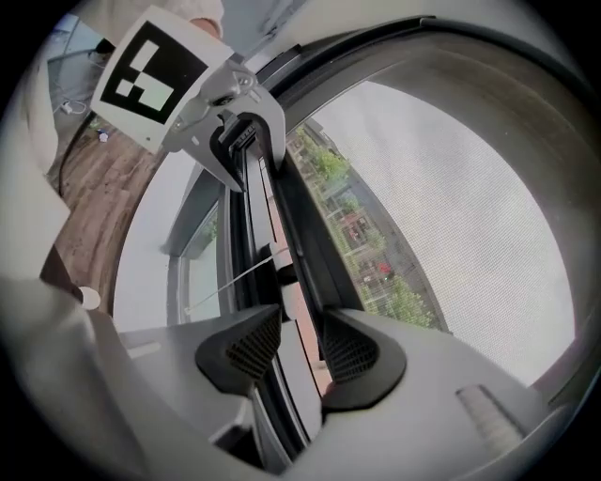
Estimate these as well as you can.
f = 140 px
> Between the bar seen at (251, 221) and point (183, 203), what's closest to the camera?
the bar seen at (251, 221)
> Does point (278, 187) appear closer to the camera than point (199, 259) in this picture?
yes
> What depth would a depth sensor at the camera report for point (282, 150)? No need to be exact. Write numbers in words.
one hundred thirty-nine millimetres
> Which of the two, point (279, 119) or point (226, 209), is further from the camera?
point (226, 209)
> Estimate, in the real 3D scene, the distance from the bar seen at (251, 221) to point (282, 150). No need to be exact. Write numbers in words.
one hundred forty-two millimetres
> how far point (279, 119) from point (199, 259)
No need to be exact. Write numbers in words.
nine hundred thirty-five millimetres
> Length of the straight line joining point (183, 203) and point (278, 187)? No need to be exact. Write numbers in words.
six hundred twenty-three millimetres
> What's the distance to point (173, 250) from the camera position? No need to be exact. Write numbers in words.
seven hundred five millimetres
